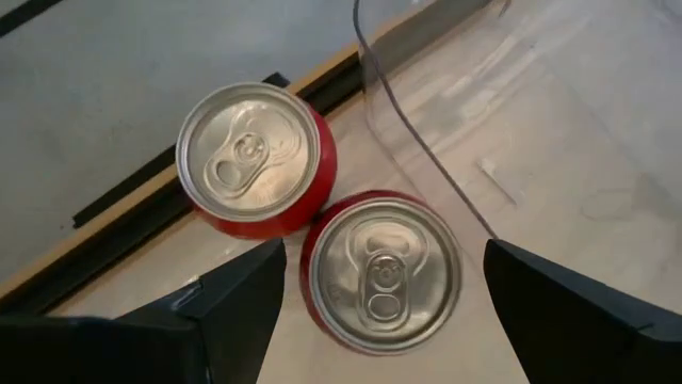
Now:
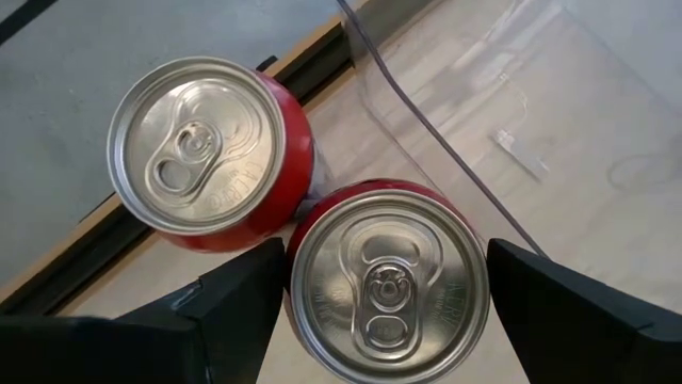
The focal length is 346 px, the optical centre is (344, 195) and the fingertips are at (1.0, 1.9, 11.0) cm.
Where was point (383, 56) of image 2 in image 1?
[390, 84]
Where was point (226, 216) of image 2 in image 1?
[267, 208]
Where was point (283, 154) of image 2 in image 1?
[318, 164]
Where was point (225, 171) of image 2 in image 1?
[270, 173]
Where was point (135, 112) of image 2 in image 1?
[198, 121]
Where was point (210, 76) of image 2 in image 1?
[262, 98]
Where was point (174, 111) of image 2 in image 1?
[232, 123]
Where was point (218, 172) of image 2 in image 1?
[265, 174]
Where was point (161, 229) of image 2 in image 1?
[214, 215]
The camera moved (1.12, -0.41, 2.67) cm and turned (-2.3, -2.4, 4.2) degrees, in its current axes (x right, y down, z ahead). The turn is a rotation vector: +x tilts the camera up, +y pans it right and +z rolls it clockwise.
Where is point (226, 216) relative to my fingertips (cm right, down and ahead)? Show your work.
Match in image 1: (267, 208)
Lens distortion: small
Corrected for the turn = (267, 208) rotated by (2.3, 2.4, -4.2) degrees = (283, 199)
Disparity in x = 283 - 226 = 57 px
Pixels from centre = 283 - 344 = -61 px
Depth = (focal length * move right - pixels from centre * move ahead) / disparity = (346 * 1.12 - (-61) * 2.67) / 57 = (387.52 - (-162.87)) / 57 = 550.39 / 57 = 9.7 cm
Right of the camera = (x - centre x) * depth / focal length = (226 - 344) * 9.7 / 346 = -3.3 cm
Down from the camera = (y - centre y) * depth / focal length = (216 - 195) * 9.7 / 346 = 0.6 cm
Offset = (right, down, depth) - fingertips = (-3.3, 0.6, 9.7) - (1.0, 1.9, 11.0) = (-4.3, -1.3, -1.3) cm
Would closing now pinch that exact spot? maybe
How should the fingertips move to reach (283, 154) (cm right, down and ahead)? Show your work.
Match in image 1: (318, 164)
Lens distortion: small
Corrected for the turn = (318, 164) rotated by (2.3, 2.4, -4.2) degrees = (330, 152)
Disparity in x = 330 - 283 = 47 px
Pixels from centre = 330 - 344 = -14 px
Depth = (focal length * move right - pixels from centre * move ahead) / disparity = (346 * 1.12 - (-14) * 2.67) / 47 = (387.52 - (-37.38)) / 47 = 424.9 / 47 = 9.0 cm
Right of the camera = (x - centre x) * depth / focal length = (283 - 344) * 9.0 / 346 = -1.6 cm
Down from the camera = (y - centre y) * depth / focal length = (154 - 195) * 9.0 / 346 = -1.1 cm
Offset = (right, down, depth) - fingertips = (-1.6, -1.1, 9.0) - (1.0, 1.9, 11.0) = (-2.6, -3.0, -2.0) cm
Would closing now pinch that exact spot? no
